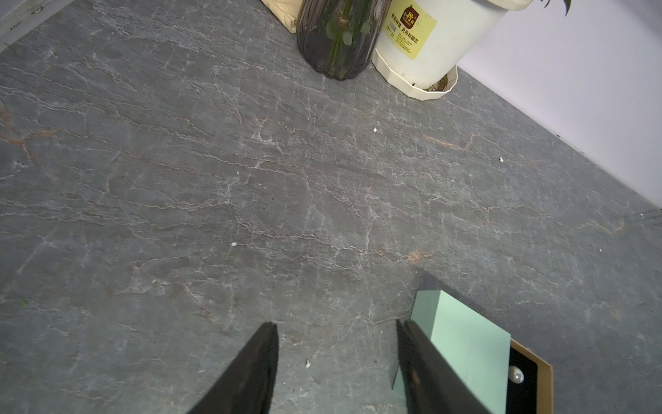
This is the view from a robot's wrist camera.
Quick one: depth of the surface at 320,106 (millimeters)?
287
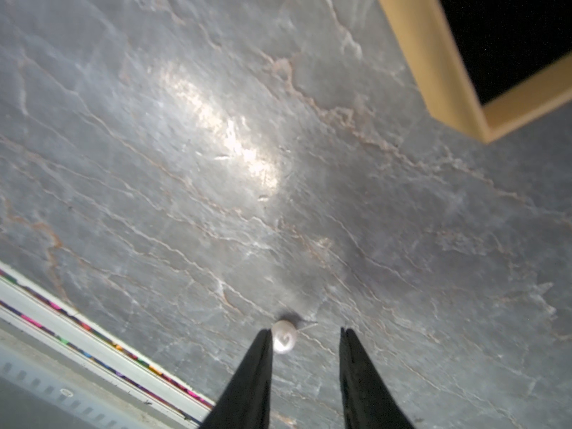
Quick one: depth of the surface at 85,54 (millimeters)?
82
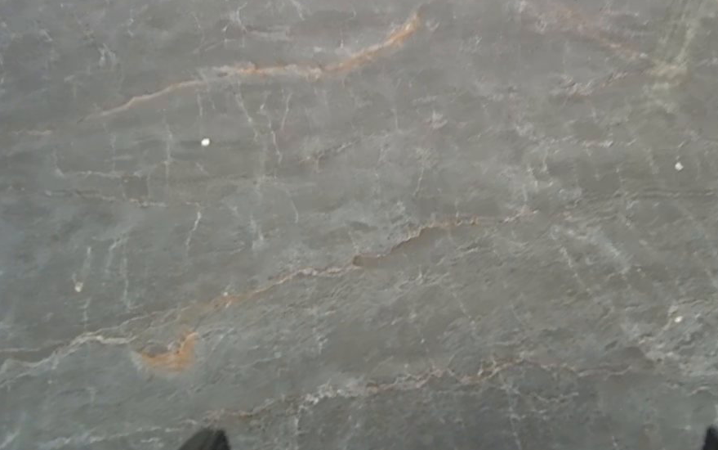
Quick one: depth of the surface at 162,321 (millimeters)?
217
